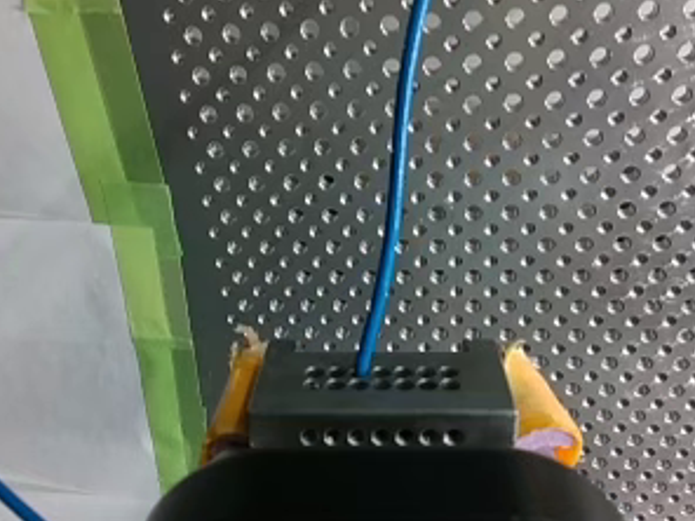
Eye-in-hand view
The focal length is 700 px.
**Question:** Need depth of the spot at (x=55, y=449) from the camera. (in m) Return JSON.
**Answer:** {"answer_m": 0.537}

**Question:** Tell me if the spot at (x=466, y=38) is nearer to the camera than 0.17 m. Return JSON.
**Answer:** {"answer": false}

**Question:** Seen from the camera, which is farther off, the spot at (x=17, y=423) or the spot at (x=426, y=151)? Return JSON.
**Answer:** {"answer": "spot at (x=17, y=423)"}

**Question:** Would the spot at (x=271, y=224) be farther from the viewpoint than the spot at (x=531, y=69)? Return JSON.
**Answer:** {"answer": true}

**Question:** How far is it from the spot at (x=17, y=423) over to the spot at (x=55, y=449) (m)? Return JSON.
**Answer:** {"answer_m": 0.033}

